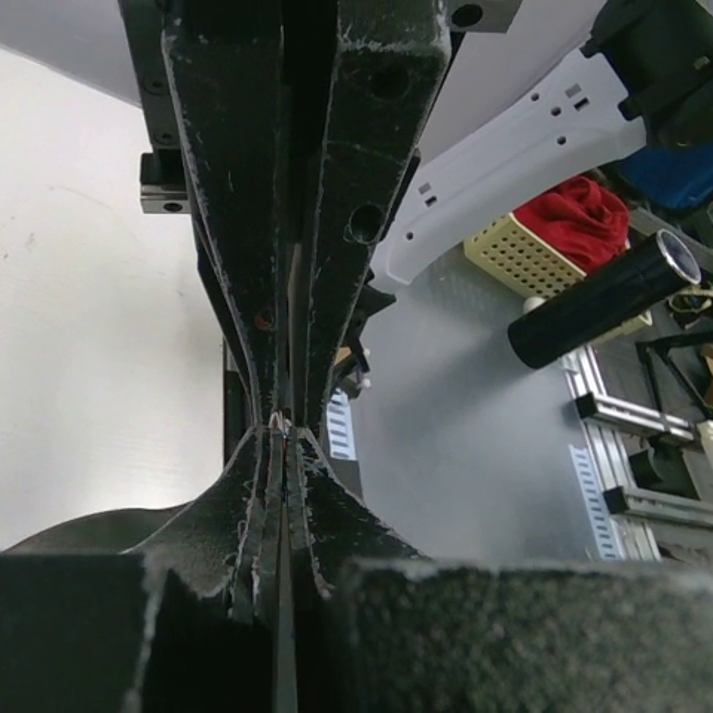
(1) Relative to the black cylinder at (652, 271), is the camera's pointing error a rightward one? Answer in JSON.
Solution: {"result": "no"}
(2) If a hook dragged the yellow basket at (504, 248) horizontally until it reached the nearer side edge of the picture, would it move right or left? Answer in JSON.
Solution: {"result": "right"}
